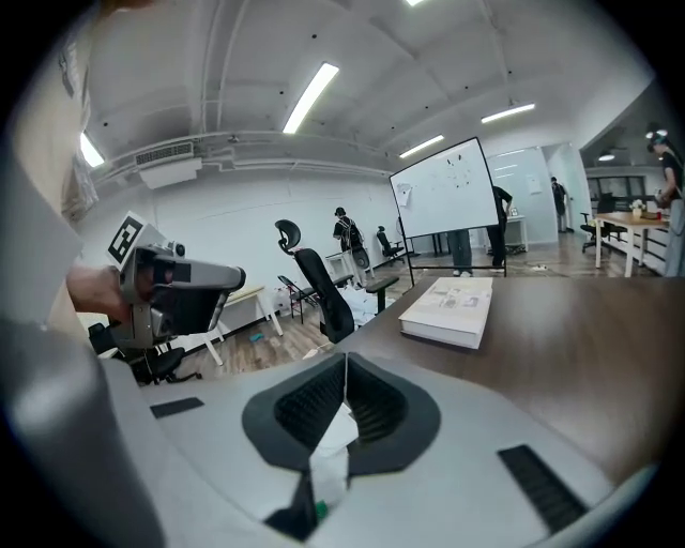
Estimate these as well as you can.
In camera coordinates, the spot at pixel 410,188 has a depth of 5.9 feet.
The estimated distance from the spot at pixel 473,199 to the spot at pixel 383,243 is 10.3 feet.
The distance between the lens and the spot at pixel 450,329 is 0.9 feet.
